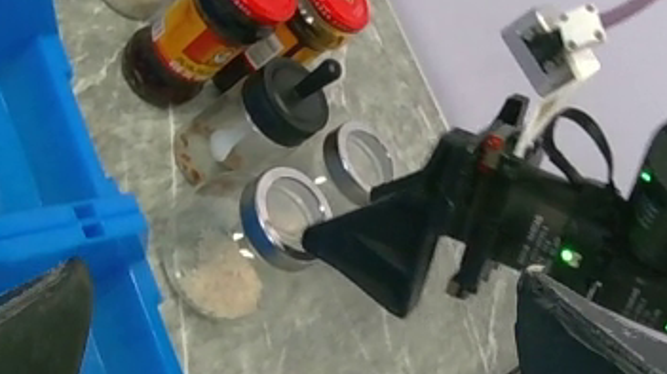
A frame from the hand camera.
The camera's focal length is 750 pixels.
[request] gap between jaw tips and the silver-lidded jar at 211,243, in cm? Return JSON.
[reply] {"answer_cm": 42.0}
